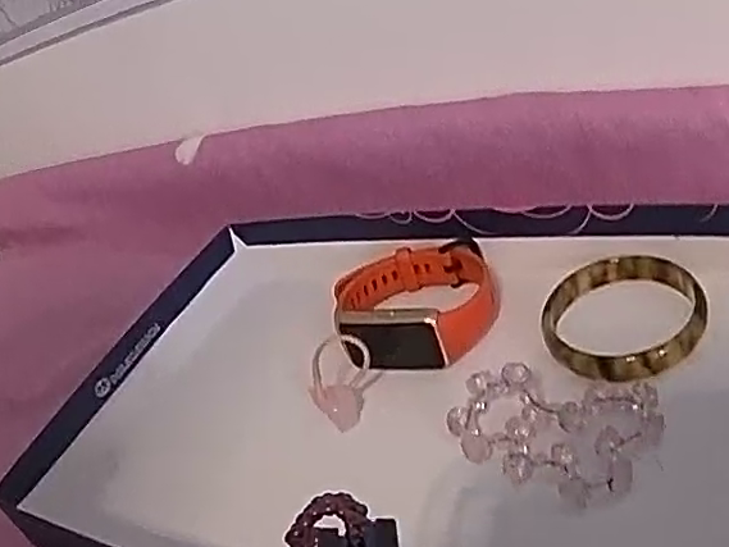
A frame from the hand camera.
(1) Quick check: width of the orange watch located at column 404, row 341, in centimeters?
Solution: 6.3
